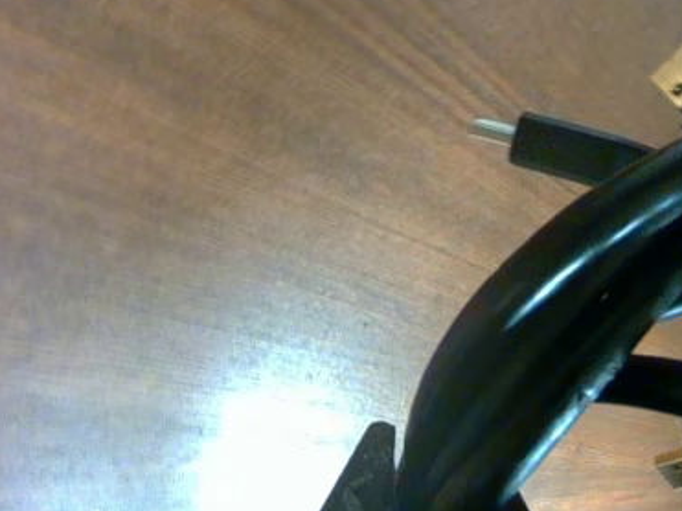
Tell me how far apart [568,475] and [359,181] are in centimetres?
33.1

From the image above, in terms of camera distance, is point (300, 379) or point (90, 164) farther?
point (300, 379)

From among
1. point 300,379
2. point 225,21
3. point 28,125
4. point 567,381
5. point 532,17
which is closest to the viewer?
point 567,381

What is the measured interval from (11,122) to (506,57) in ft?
0.784

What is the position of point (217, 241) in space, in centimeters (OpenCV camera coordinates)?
(-4.9, -0.6, 25.8)

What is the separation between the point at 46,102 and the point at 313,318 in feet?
0.462

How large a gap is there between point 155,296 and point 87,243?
0.108 feet

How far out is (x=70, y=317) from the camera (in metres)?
0.234

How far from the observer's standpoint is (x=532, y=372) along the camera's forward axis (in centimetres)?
7.3

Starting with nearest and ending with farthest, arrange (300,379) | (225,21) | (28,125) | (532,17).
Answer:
(28,125)
(225,21)
(300,379)
(532,17)

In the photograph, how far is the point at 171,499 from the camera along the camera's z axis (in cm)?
27.3

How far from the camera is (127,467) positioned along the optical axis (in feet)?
0.848

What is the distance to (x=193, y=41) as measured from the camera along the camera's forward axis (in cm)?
23.4

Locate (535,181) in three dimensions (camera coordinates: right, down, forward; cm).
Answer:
(12.3, -4.7, 36.3)

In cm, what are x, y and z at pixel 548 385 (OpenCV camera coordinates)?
(2.6, 1.6, 7.2)

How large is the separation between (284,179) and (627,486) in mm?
479

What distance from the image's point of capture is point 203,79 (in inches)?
9.42

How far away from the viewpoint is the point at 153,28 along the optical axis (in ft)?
0.742

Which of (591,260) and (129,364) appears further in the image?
(129,364)

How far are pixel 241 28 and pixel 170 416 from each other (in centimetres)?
16.1

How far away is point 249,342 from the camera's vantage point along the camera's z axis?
0.906 feet

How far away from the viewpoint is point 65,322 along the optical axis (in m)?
0.233
